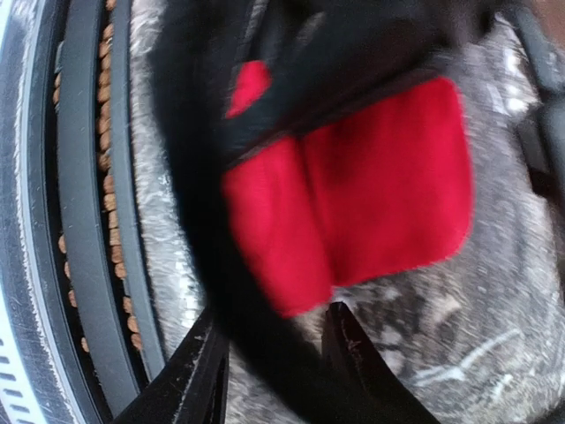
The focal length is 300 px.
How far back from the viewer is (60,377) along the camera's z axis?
0.11m

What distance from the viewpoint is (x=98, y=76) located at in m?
0.12

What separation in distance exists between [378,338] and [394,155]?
7.7cm

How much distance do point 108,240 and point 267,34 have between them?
0.10m

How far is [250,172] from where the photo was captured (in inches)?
3.56

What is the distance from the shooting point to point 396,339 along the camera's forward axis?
0.12 meters

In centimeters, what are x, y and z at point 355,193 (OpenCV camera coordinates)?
(3.2, -0.7, 11.4)

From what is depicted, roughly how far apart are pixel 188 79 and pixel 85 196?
2.64 inches

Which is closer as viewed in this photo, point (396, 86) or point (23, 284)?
point (396, 86)

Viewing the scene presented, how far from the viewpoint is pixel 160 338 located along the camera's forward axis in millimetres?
115

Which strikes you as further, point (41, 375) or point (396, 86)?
point (41, 375)

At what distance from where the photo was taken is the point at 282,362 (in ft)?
0.38

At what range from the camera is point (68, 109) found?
113 millimetres

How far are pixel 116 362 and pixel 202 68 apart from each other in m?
0.14

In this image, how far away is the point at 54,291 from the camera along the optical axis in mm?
113

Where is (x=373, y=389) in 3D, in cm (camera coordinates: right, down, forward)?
(1.8, 3.1, 4.5)

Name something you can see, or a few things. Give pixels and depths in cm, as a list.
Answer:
- socks (380, 203): 11.3 cm

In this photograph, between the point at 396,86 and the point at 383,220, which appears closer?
the point at 396,86
